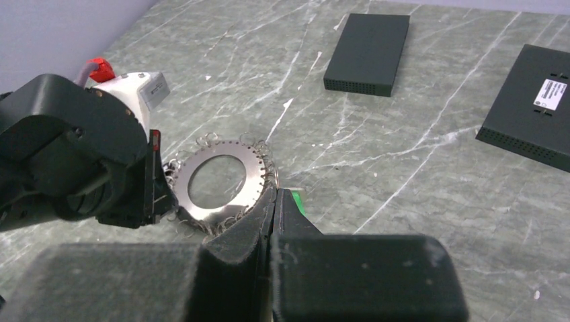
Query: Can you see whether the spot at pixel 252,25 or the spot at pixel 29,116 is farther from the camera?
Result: spot at pixel 252,25
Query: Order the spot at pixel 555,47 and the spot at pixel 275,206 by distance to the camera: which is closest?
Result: spot at pixel 275,206
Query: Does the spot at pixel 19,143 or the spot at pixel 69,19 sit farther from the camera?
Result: spot at pixel 69,19
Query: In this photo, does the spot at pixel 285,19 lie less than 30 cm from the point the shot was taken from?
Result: No
